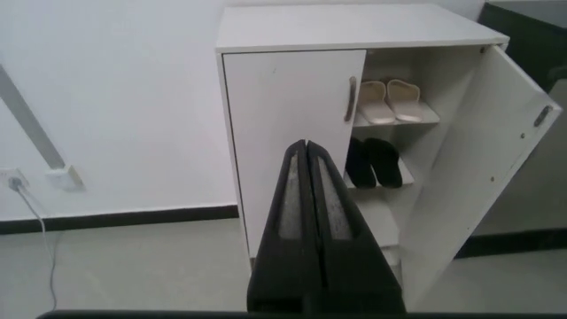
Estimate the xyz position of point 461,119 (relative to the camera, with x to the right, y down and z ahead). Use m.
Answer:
(0.359, -0.089, 0.582)

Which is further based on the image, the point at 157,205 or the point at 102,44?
the point at 157,205

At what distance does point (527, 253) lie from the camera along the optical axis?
1012 millimetres

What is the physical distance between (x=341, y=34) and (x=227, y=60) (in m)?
0.20

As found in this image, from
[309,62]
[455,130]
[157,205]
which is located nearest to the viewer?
[309,62]

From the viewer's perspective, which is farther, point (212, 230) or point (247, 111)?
point (212, 230)

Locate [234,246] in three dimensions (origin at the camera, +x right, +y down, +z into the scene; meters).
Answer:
(-0.165, 0.287, 1.001)

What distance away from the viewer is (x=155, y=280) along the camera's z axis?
3.015ft

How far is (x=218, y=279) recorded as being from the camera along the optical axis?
923mm

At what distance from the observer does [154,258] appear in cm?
97.0

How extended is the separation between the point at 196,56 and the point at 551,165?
0.93m

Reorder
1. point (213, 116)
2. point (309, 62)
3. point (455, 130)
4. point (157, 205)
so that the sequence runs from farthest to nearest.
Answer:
point (157, 205) > point (213, 116) > point (455, 130) > point (309, 62)

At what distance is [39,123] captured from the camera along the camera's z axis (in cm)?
76.7

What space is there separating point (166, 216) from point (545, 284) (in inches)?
50.69

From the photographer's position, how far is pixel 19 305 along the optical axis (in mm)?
868

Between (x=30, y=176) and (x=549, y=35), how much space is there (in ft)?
4.39

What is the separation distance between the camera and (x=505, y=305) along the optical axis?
89.5cm

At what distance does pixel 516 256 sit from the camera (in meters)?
1.00

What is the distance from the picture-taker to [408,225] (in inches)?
32.83

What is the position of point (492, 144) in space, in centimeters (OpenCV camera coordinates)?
(36.8, -3.2, 50.8)

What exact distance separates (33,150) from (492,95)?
1.11 meters

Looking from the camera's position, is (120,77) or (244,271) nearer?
(120,77)

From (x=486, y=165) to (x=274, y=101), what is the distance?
399 mm
